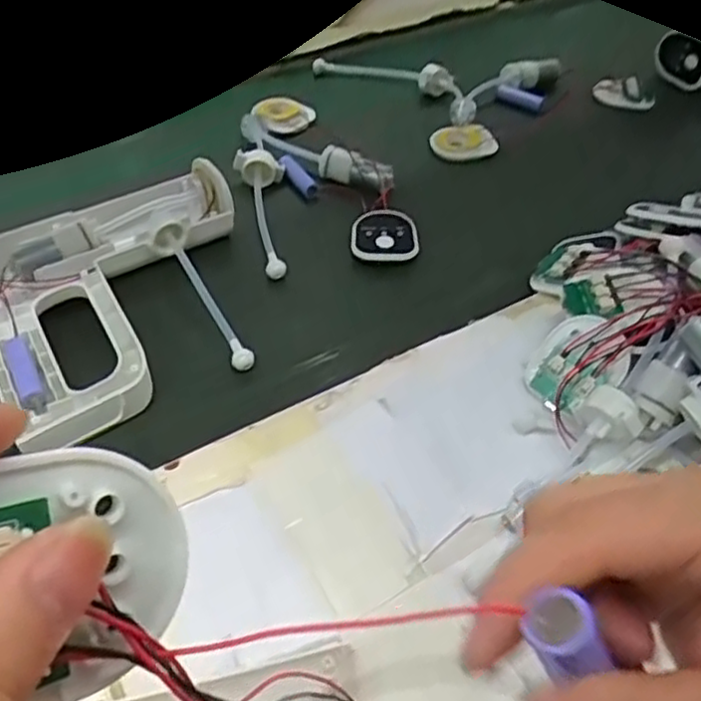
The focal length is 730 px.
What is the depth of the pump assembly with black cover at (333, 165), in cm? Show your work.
Edges: (260, 230), (418, 230)
True size ≈ 13.1 cm
Size in pixels = 418 - 260 = 158 px
Depth = focal length · true size / size in pixels = 730 · 13.1 / 158 = 60.5 cm
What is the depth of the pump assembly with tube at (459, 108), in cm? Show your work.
Edges: (312, 71), (561, 71)
True size ≈ 24.4 cm
Size in pixels = 561 - 312 = 249 px
Depth = focal length · true size / size in pixels = 730 · 24.4 / 249 = 71.5 cm
